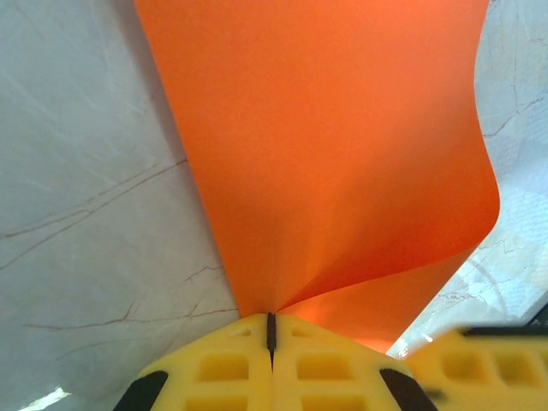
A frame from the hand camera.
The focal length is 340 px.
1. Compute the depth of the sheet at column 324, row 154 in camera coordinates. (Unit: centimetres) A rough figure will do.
Close to 7 cm.
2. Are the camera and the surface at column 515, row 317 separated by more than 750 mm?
No
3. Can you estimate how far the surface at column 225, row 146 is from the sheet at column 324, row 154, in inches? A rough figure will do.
Around 1 in, point to point.
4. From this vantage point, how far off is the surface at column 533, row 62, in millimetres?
Its depth is about 129 mm.
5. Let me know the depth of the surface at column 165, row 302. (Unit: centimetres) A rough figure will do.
Estimated at 7 cm.
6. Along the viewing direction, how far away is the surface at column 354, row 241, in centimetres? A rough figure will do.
The depth is 10 cm.
